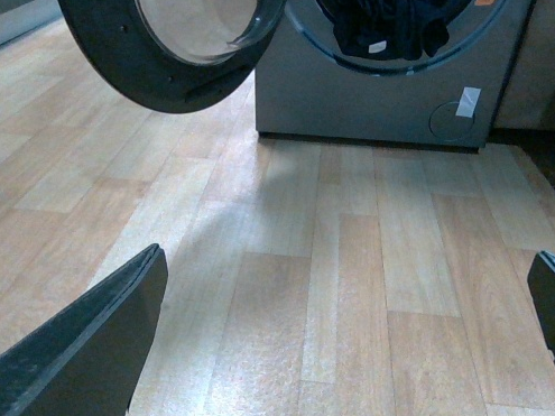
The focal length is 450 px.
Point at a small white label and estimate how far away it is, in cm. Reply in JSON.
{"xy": [471, 94], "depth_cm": 110.8}
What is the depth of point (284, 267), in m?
0.837
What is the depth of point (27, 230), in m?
0.873
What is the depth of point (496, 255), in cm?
89.2
